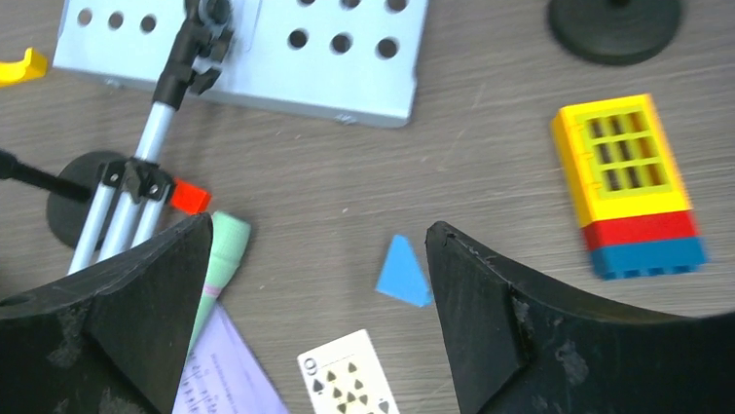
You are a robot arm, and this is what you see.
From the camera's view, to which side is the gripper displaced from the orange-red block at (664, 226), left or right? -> left
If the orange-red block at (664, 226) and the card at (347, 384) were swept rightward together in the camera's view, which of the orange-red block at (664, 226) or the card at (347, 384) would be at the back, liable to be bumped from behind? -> the card
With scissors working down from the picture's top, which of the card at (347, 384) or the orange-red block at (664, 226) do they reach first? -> the orange-red block
